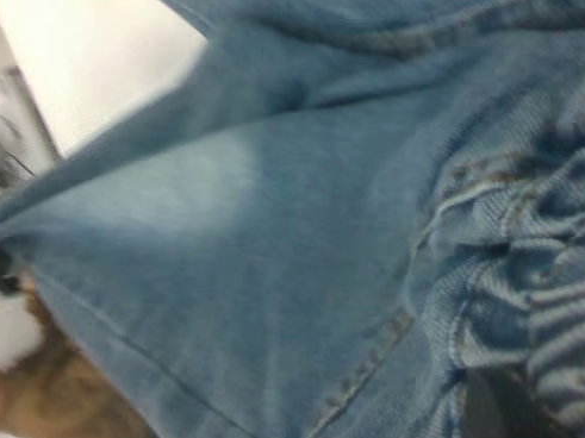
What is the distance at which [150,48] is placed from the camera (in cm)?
49.2

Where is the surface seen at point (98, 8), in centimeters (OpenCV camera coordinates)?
(-14.6, -15.8, 54.1)

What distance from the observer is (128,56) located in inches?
21.01

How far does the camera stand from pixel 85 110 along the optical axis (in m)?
0.681

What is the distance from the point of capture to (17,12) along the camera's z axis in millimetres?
735

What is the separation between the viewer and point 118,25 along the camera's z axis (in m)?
0.521

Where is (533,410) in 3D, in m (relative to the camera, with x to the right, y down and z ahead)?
(0.035, 0.028, 0.109)

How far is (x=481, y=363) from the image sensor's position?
0.431 feet

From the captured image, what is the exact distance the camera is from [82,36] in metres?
0.595

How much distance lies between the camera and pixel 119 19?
51.5cm

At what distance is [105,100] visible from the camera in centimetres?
61.8
